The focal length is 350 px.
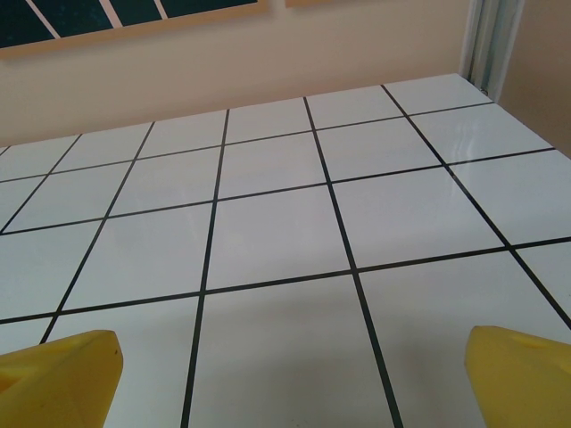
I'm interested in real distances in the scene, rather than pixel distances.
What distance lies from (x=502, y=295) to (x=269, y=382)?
0.138 meters

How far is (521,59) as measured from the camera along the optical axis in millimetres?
400

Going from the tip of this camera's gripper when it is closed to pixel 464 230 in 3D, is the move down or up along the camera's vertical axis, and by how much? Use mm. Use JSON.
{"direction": "up", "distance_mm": 26}

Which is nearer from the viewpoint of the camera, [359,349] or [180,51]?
[359,349]

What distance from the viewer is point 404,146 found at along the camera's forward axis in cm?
33.1

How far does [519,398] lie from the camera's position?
0.073 meters

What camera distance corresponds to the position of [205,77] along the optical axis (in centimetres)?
44.5

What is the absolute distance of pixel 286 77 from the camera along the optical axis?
17.89 inches

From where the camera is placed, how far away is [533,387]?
0.069 m

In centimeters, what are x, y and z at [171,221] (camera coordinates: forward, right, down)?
(29.4, -9.5, 0.3)

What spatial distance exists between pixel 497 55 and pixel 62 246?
1.679ft

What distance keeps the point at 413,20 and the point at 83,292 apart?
0.456 metres

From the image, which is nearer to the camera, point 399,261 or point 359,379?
point 359,379

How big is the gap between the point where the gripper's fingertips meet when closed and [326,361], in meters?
0.101

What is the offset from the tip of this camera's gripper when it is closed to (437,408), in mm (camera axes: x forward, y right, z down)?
(66, 67, 53)

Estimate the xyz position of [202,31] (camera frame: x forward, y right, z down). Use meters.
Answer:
(0.413, -0.097, -0.220)

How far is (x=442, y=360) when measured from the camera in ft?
0.576

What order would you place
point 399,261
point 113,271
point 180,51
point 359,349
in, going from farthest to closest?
point 180,51, point 113,271, point 399,261, point 359,349

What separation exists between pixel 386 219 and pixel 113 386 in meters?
0.211

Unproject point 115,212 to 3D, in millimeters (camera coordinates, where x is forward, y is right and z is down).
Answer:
(314, -152, -5)

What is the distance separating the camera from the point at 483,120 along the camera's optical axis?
34.6 cm

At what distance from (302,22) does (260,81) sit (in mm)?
86

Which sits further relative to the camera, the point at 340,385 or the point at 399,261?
the point at 399,261

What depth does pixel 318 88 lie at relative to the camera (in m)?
0.467

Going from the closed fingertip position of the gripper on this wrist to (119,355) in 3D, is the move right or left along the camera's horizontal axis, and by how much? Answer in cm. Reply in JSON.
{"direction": "left", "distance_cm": 4.7}

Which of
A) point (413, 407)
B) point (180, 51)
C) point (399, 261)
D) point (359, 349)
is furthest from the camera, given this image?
point (180, 51)

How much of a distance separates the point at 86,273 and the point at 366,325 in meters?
0.204
